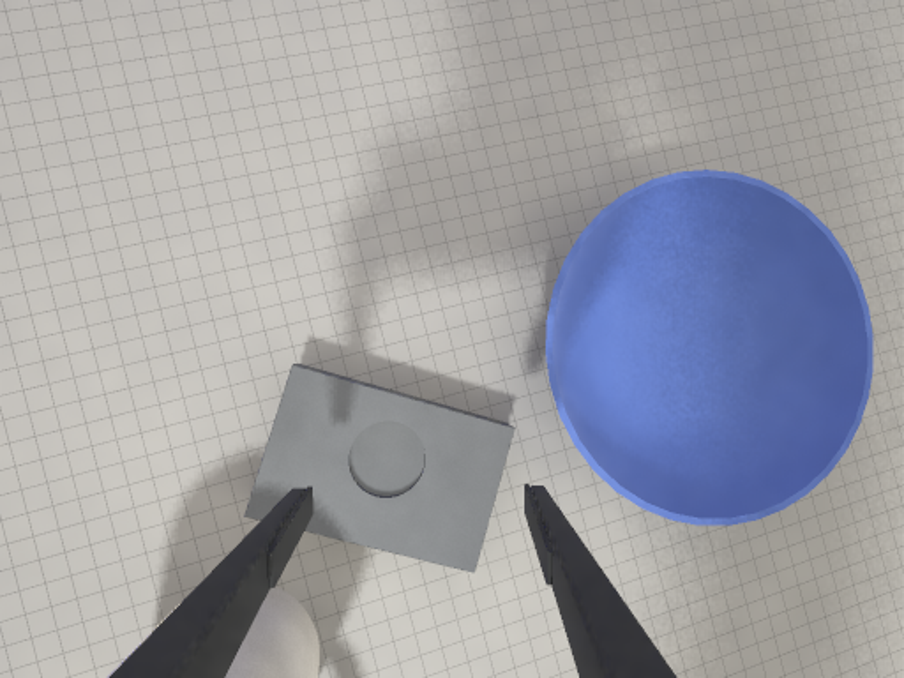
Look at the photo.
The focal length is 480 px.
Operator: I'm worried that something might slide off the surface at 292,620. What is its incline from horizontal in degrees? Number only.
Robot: 87
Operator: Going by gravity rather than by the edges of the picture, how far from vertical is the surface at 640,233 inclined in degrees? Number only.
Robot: 48
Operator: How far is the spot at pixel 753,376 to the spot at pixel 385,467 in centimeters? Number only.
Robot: 18.4
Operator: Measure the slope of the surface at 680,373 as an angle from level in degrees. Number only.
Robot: 0
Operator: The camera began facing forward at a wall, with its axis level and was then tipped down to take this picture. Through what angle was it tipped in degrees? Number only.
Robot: 82
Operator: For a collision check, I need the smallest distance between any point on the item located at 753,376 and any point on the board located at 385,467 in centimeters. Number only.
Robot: 2.2
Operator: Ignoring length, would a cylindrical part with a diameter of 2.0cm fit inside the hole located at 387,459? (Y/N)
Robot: Y
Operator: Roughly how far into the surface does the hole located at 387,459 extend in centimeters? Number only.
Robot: 0.3
